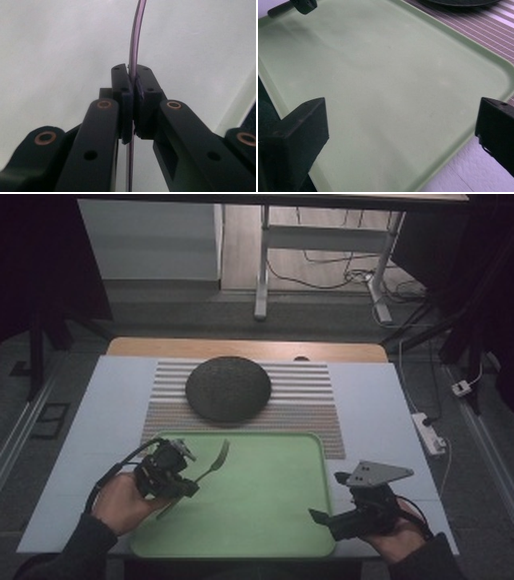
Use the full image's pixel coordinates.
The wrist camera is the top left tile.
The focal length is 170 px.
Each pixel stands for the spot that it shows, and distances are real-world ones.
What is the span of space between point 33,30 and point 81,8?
0.145 ft

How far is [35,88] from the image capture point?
0.446 ft

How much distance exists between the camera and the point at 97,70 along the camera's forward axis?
0.148 metres

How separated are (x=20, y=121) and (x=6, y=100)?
0.020 m

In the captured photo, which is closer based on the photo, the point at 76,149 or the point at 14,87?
the point at 76,149

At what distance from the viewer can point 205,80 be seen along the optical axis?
171 mm

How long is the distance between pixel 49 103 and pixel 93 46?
0.061 m

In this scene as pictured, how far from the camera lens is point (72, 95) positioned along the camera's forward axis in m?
0.142

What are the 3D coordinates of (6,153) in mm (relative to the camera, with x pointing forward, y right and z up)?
(129, -95, -45)

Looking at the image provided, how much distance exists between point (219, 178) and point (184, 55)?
0.138 metres

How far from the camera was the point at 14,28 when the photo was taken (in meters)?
0.134

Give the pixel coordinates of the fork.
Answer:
(137, 36)

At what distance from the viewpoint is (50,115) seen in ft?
0.451

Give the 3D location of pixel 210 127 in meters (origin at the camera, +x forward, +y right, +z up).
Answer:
(0.169, 0.078, -0.030)

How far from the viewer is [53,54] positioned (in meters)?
0.140

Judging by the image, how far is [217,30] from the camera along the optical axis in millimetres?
176

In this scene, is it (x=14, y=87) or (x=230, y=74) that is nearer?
(x=14, y=87)

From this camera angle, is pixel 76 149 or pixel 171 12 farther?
pixel 171 12
